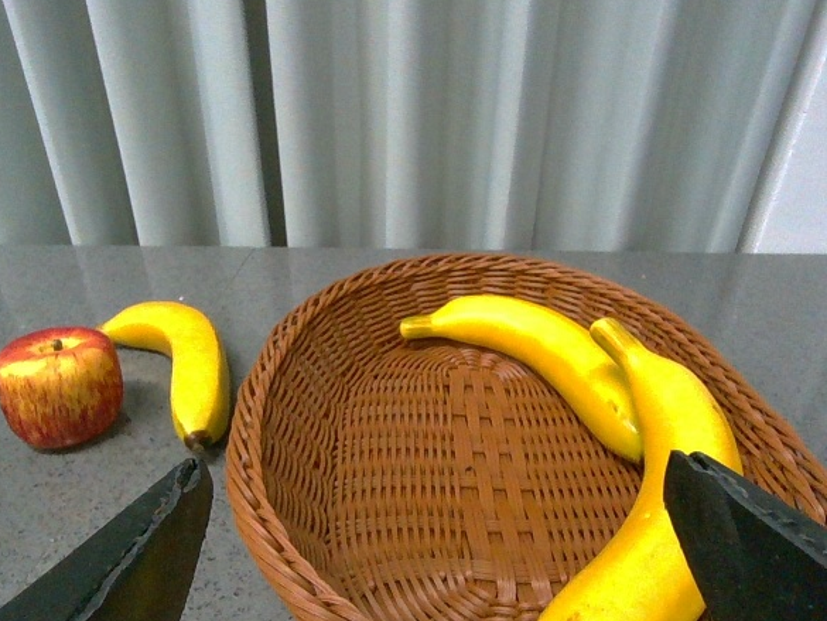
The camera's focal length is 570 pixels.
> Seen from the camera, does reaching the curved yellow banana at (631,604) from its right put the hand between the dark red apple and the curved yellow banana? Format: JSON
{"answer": "no"}
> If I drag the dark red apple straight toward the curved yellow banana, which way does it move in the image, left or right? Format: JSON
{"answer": "right"}
